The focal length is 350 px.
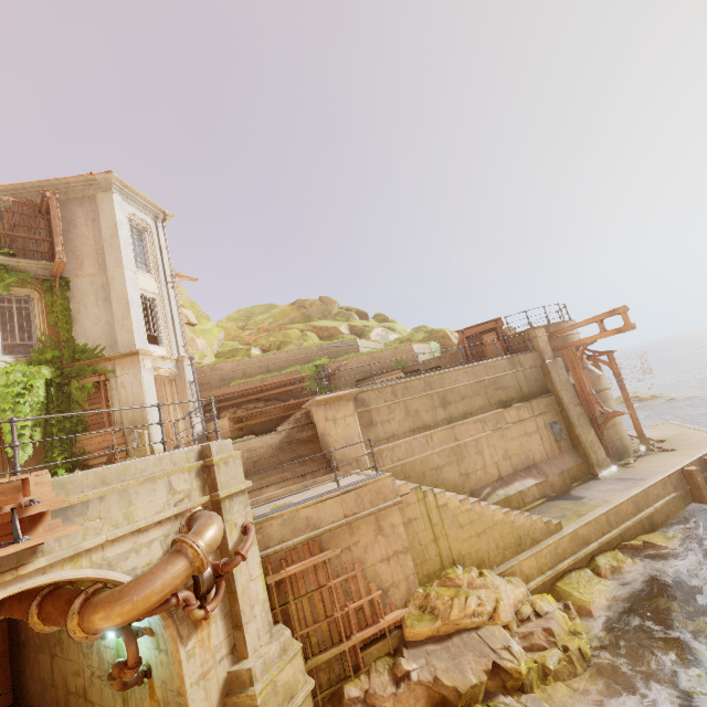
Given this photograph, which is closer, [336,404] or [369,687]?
[369,687]

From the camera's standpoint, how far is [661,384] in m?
56.4

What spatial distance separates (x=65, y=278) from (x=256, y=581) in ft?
50.7

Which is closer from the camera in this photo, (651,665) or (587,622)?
(651,665)

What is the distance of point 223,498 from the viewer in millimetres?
7051

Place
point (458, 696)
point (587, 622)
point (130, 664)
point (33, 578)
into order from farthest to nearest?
point (587, 622), point (458, 696), point (130, 664), point (33, 578)

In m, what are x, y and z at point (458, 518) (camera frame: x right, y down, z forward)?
(2.95, 4.62, 9.89)

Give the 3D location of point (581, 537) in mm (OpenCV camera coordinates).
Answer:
(7179, 5788, 11125)

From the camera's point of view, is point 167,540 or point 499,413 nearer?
point 167,540

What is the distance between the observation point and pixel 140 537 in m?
5.84

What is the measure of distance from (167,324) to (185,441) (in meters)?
5.85

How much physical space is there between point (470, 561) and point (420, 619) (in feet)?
6.96

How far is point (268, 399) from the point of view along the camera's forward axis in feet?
65.3

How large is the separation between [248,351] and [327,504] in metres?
18.3

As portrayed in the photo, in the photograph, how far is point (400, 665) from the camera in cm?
766

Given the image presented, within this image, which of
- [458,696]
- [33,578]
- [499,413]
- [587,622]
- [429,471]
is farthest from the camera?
[499,413]

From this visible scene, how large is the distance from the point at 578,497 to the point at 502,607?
6.69 m

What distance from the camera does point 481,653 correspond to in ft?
25.8

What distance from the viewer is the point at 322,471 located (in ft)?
36.7

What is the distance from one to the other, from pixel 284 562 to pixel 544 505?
34.7 ft

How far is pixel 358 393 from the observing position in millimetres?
12805

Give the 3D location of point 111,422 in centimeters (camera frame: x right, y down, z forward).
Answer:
(-992, 282, 1446)

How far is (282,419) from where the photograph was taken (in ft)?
56.4
